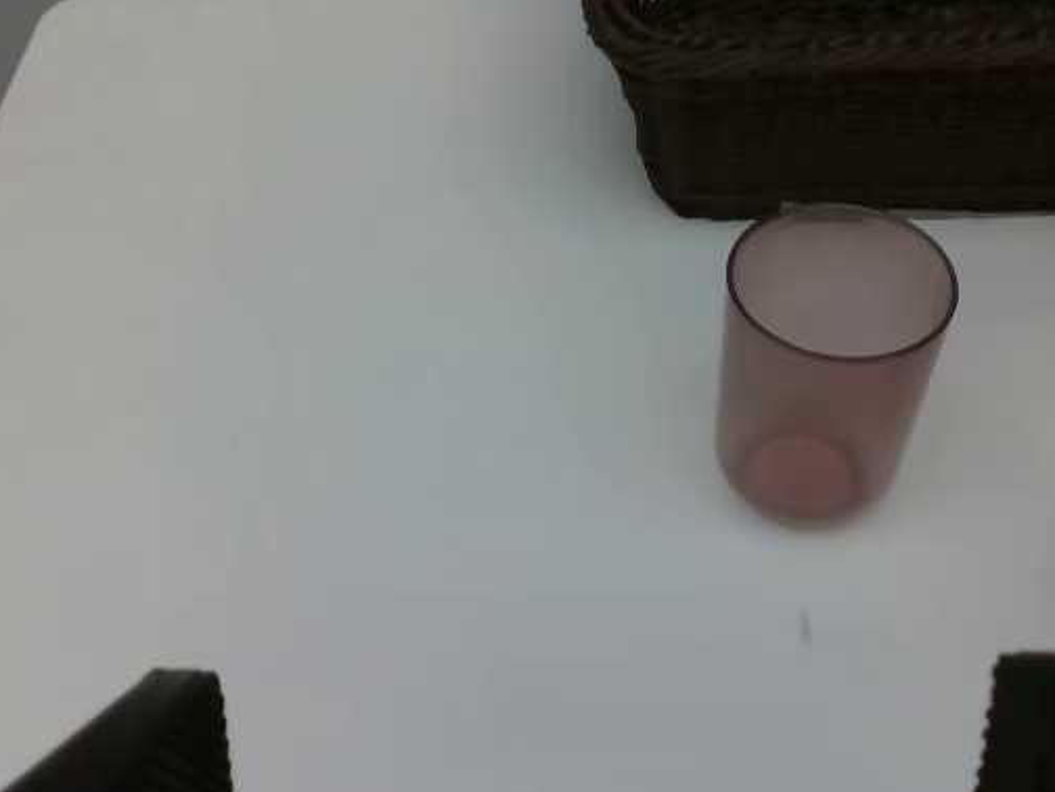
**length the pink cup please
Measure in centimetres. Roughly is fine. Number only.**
11

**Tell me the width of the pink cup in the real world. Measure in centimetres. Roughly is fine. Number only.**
6

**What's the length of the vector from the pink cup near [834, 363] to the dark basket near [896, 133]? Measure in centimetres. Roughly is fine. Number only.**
17

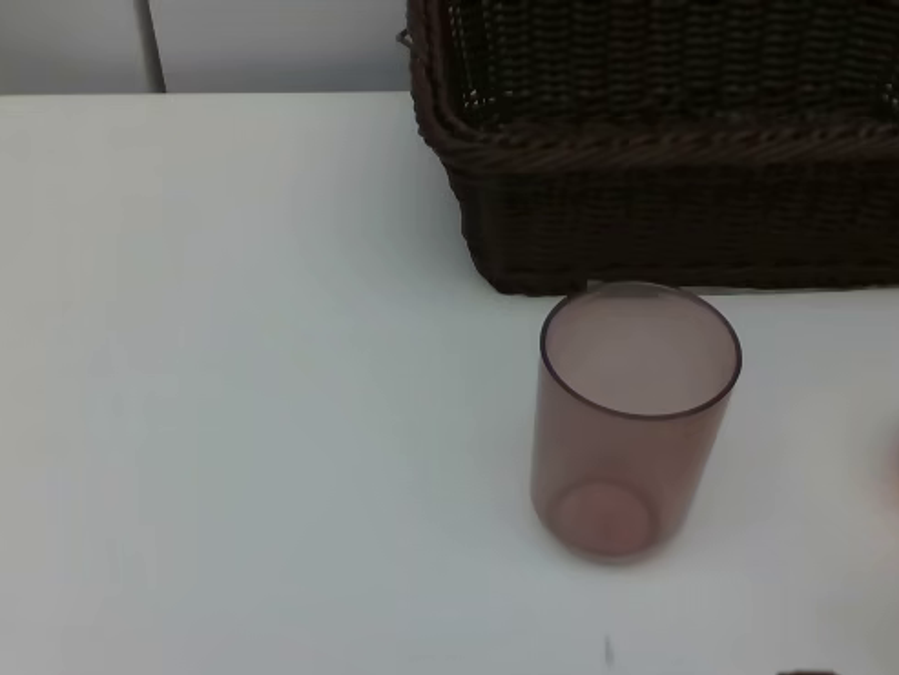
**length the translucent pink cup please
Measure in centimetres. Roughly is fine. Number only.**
11

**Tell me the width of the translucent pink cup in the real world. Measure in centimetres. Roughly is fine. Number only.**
6

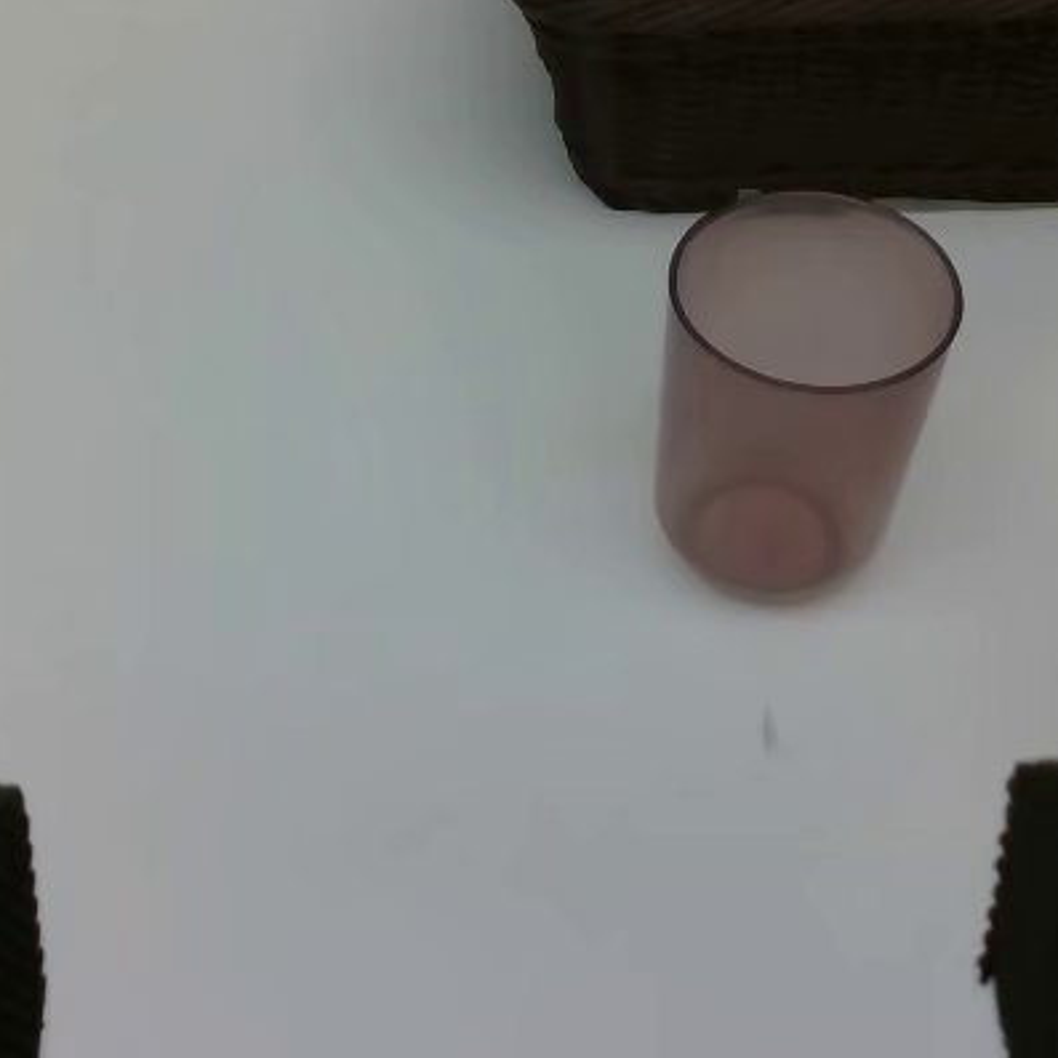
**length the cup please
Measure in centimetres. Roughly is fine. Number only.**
11

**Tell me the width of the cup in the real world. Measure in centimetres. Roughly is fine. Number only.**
7

